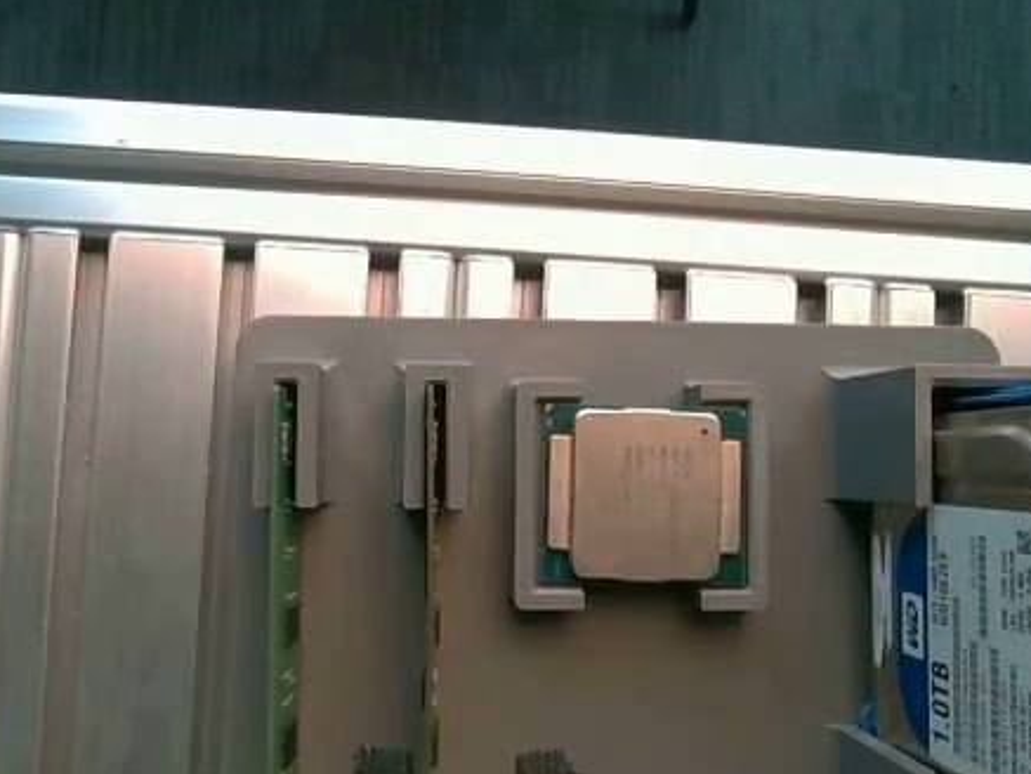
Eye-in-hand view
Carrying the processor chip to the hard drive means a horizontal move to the right in the frame.
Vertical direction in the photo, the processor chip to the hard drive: down.
